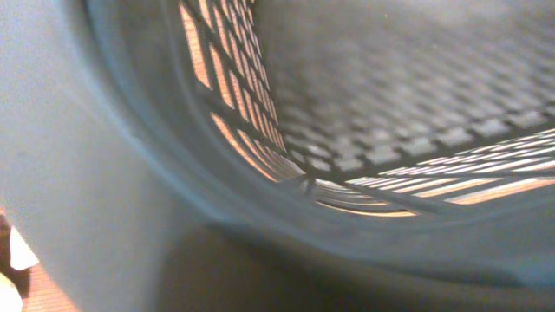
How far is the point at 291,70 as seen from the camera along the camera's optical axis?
0.982ft

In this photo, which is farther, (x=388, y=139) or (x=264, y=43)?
(x=264, y=43)

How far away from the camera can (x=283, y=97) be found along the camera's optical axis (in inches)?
11.62

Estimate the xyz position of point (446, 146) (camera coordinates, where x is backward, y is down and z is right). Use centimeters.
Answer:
(-27.6, -1.0, 16.5)

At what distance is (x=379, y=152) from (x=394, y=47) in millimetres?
116

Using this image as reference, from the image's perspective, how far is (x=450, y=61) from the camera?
29.1 centimetres

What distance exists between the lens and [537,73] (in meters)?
0.284

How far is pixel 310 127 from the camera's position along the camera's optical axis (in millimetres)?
288

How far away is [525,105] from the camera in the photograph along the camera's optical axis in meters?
0.279

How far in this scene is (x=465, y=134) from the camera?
0.277 metres

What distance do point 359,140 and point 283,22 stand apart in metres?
0.154

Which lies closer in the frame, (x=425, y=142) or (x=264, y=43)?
(x=425, y=142)

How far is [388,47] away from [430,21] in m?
0.054

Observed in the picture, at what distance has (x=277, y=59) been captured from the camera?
30.2 centimetres

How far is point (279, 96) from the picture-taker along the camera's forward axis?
0.296 m

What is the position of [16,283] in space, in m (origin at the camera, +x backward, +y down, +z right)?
(-0.305, 0.139, -0.287)

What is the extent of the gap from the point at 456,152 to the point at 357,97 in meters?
0.111

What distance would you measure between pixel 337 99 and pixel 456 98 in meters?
0.120

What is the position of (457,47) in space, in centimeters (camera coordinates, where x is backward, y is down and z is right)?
(-29.3, -11.5, 18.7)

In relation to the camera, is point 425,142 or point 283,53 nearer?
point 425,142

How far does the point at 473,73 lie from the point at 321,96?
15.8 centimetres
